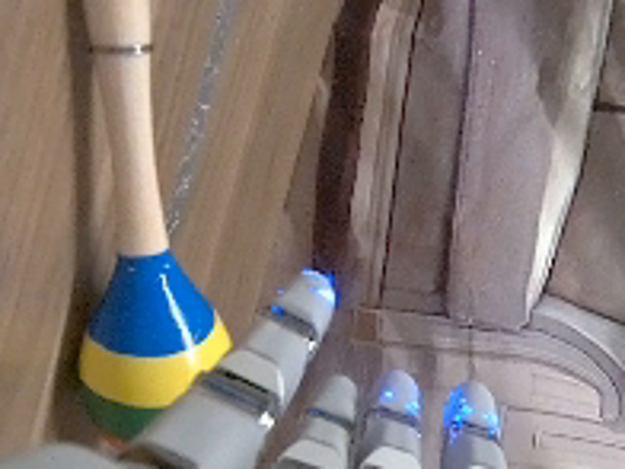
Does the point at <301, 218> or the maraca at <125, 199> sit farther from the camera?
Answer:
The point at <301, 218>, it's more distant.
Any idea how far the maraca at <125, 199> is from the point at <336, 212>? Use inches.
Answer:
13.7 inches
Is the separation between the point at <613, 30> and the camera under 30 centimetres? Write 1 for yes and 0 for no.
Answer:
0
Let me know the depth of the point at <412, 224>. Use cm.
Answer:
The depth is 57.6 centimetres.
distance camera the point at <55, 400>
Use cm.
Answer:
It's about 28.5 centimetres away.
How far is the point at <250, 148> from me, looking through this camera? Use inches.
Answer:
It's roughly 18.6 inches from the lens.
